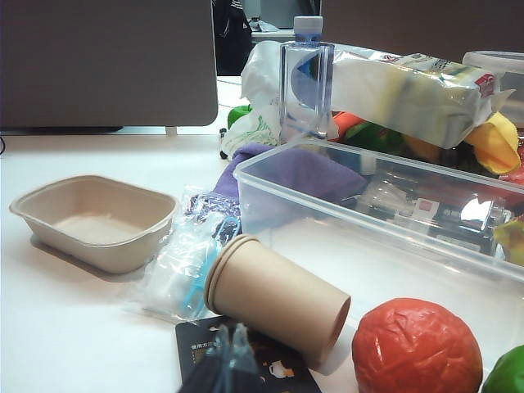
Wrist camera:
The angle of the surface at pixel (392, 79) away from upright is 3°.
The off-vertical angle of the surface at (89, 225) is 89°.
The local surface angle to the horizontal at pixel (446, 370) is 39°.
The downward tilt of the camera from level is 28°.
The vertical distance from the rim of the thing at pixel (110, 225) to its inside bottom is 4.6 cm.
